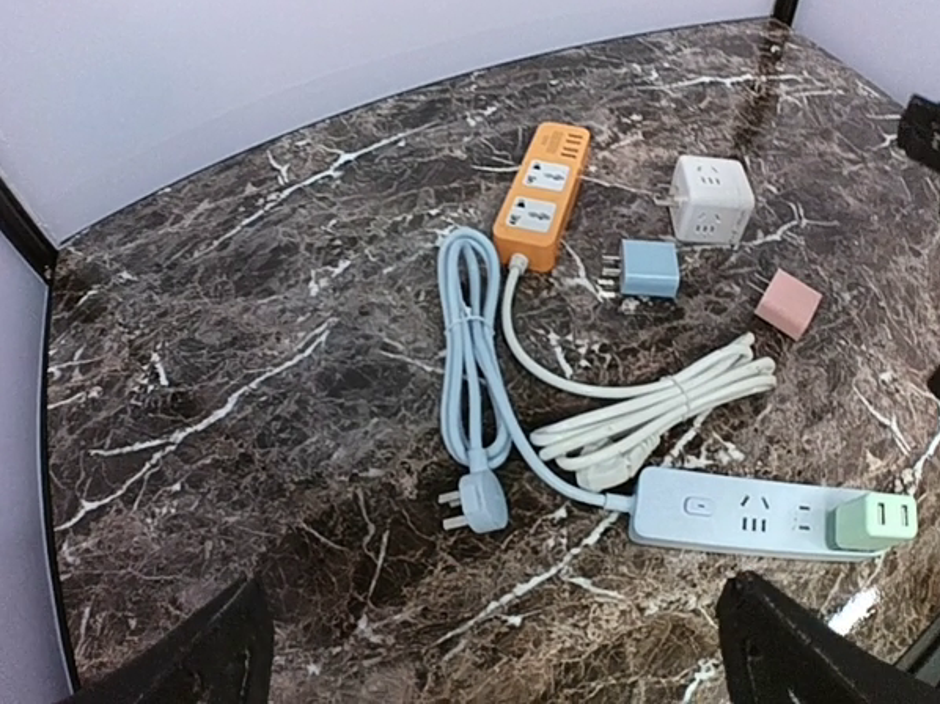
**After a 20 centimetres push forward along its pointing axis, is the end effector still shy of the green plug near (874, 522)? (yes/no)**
No

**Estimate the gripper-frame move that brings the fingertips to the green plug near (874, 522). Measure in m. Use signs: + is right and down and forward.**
(0.205, 0.101, 0.104)

